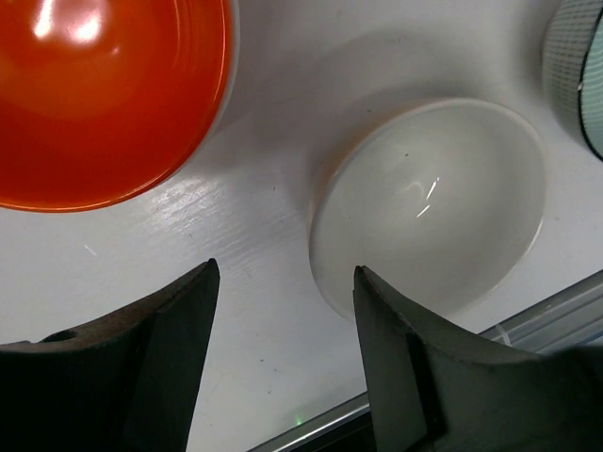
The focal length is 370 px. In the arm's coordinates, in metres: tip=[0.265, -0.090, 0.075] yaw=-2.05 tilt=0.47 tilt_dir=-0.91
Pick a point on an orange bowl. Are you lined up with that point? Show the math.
Orange bowl: pixel (114, 85)
Going straight down, the gripper lands at: (266, 208)
Offset right in the image ≈ -0.057 m
Offset up in the image ≈ 0.069 m
Image right, in the arm's axes = (cos(yaw), sin(yaw)) = (cos(-2.05), sin(-2.05)) = (-0.461, -0.887)
Image up, in the arm's axes = (-sin(yaw), cos(yaw)) = (0.887, -0.461)
Move = offset right · image right + offset up · image up = -0.057 · (-0.461, -0.887) + 0.069 · (0.887, -0.461) = (0.087, 0.019) m
Goal = tip + move = (0.265, -0.090) + (0.087, 0.019) = (0.352, -0.071) m
Length of the move = √(0.087² + 0.019²) = 0.089 m
Lined up (within 0.02 m)? 0.089 ≥ 0.02, so no
